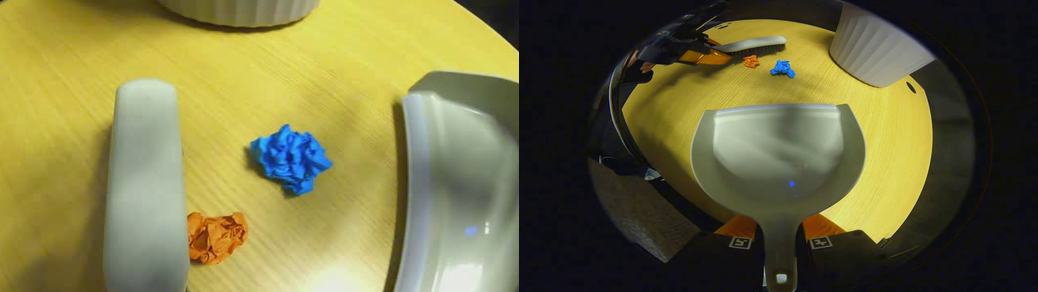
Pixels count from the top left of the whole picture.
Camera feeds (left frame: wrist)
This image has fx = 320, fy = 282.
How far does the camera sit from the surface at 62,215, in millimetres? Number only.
144
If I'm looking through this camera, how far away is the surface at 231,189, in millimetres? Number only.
172
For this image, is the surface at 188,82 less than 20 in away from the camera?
Yes
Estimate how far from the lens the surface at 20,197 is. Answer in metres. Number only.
0.140
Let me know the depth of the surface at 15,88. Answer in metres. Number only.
0.176
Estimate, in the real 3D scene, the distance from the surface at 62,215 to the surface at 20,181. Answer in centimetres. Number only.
4.0
